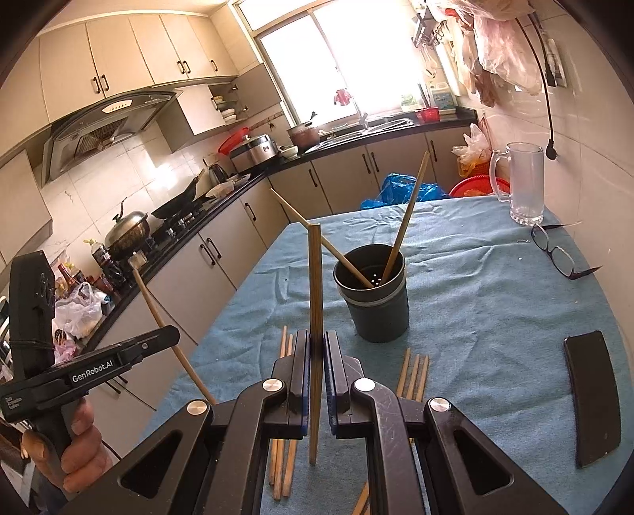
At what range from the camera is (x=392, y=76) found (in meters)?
1.34

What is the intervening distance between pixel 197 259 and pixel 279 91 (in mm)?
1598

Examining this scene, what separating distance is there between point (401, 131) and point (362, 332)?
1.30 m

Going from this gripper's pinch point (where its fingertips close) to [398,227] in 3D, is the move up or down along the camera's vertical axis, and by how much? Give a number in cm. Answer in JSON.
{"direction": "up", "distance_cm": 13.4}

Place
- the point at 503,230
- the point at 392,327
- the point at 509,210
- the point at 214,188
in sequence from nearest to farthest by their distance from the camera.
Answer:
the point at 392,327, the point at 503,230, the point at 509,210, the point at 214,188

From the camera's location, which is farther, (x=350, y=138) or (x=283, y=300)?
(x=350, y=138)

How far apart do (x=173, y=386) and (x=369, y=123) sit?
6.325ft

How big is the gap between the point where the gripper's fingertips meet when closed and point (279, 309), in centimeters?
30.0

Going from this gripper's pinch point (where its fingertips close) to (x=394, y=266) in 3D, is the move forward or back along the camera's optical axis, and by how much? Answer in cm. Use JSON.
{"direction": "forward", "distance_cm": 14.4}

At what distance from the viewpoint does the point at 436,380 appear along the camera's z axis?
0.734 feet

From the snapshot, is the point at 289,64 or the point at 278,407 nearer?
the point at 278,407

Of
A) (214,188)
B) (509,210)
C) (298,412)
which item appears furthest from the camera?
(214,188)

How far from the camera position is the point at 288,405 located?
74mm

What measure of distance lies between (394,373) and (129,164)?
1788 mm

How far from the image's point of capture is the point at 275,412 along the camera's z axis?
0.07m

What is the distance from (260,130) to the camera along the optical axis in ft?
6.20

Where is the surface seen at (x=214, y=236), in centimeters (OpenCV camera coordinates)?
(-51.0, -19.4, 119.5)

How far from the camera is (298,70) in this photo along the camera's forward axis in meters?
1.52

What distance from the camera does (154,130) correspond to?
50.58 inches

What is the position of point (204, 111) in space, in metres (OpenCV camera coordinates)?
(-0.792, -1.197, 1.367)

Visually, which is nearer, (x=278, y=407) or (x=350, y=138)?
(x=278, y=407)

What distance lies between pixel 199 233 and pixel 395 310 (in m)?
1.09

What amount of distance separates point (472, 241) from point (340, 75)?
6.194 ft

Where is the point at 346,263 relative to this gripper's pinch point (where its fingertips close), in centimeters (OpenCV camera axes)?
(3.9, -4.9, 15.7)

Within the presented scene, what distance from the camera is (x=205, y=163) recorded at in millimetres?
1754

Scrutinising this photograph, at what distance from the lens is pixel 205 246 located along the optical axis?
1.13m

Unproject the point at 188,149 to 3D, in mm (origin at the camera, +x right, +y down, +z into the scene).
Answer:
(-999, -1005, 1592)
